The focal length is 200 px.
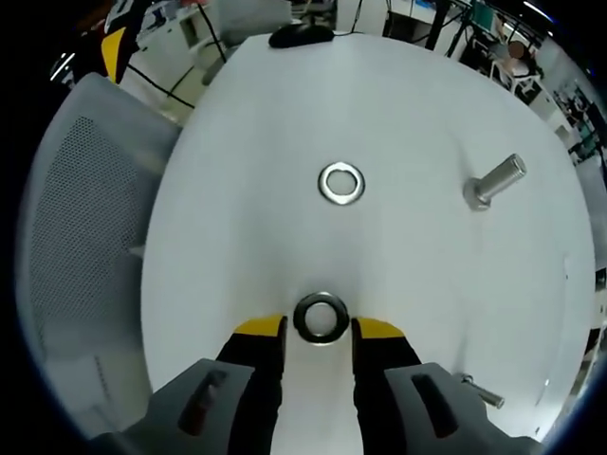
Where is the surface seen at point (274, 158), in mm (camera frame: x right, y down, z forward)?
(-29, -58, 151)

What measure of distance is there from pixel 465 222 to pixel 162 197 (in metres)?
0.269

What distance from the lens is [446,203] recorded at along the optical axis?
139 mm

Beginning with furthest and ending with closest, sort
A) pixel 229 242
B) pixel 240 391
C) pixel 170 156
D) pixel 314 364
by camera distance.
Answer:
pixel 170 156
pixel 229 242
pixel 314 364
pixel 240 391

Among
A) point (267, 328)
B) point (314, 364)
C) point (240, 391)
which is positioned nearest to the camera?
point (240, 391)

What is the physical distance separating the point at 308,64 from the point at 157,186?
0.231 meters

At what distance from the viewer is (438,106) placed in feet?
0.567

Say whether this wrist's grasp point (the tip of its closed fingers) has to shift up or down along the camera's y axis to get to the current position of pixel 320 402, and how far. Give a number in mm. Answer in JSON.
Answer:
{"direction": "down", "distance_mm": 57}

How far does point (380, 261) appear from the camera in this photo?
0.128 meters

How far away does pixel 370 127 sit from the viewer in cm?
15.9

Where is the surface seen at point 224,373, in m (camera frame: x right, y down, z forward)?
(-0.030, 0.049, 0.052)

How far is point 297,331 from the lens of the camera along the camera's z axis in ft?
0.387

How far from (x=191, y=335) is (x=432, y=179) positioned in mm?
229

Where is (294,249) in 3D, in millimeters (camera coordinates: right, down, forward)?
(-11, 12, 132)

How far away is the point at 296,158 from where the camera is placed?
0.494 feet

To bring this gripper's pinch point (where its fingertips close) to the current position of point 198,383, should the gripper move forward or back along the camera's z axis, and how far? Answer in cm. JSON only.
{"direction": "back", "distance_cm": 8.2}

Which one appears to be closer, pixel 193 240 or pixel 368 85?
pixel 193 240

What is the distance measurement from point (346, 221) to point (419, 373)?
0.342ft

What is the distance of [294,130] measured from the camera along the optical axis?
159 mm

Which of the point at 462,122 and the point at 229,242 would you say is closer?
the point at 229,242

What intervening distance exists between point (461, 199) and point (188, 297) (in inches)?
9.32

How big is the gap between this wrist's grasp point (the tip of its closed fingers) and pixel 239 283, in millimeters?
59

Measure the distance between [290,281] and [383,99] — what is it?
0.202 m

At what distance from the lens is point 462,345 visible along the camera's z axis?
0.108 metres

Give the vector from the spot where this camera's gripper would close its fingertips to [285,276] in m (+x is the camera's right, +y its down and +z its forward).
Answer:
(-0.020, -0.033, 0.002)

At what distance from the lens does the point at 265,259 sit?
13.1cm
